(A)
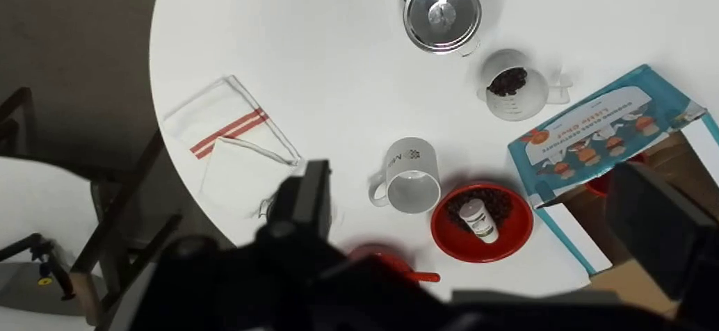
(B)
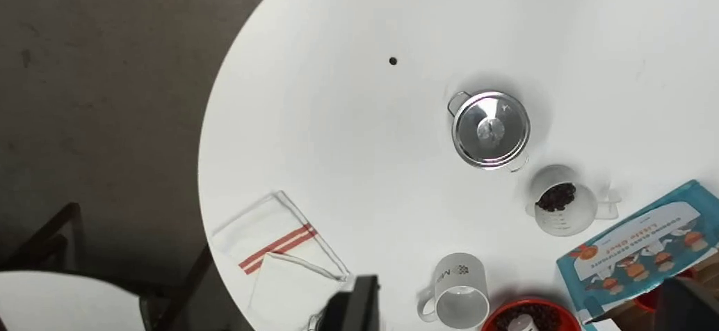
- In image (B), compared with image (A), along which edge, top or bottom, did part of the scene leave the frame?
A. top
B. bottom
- B.
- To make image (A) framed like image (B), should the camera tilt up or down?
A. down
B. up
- B.
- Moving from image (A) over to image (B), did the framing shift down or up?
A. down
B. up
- B.
